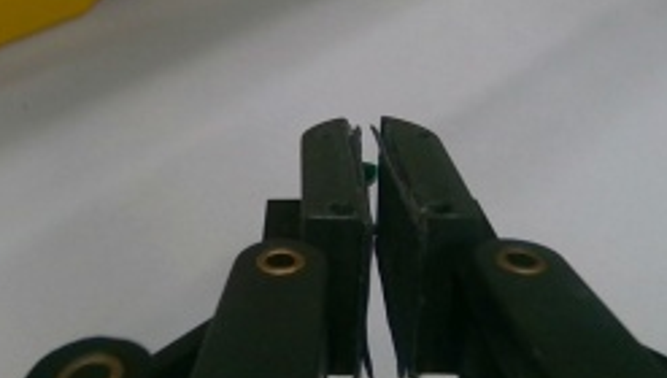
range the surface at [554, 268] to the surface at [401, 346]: 2.7 cm
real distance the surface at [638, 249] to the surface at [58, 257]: 18.9 cm
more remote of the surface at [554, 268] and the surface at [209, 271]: the surface at [209, 271]
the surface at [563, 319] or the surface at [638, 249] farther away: the surface at [638, 249]
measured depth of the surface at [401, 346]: 8.9 cm
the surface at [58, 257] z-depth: 17.4 cm
